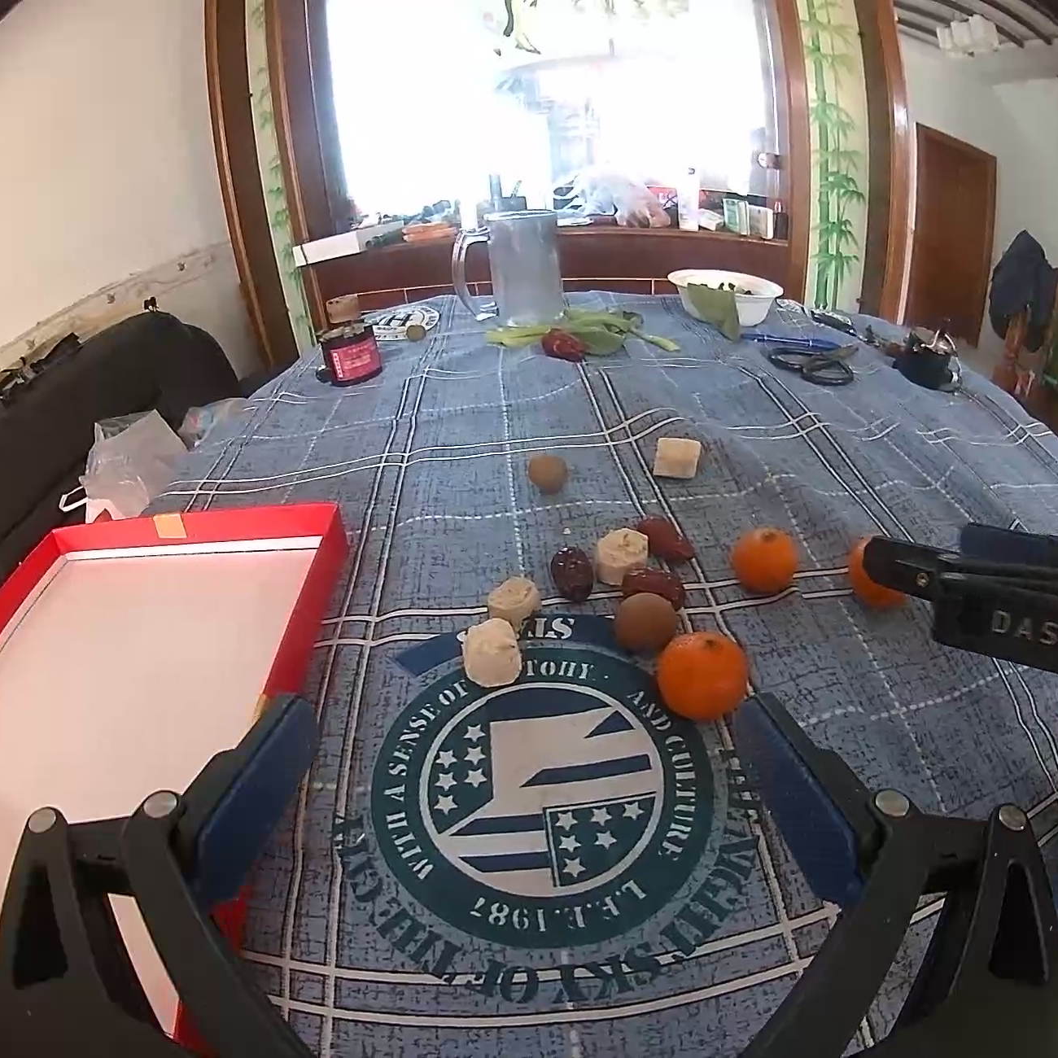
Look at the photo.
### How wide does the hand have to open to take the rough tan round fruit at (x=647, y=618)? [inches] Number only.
1.0

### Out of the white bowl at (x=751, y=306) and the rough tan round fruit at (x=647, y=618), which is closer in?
rough tan round fruit

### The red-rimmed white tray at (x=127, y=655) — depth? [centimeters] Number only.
19.6

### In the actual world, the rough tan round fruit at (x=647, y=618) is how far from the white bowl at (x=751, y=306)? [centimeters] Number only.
50.7

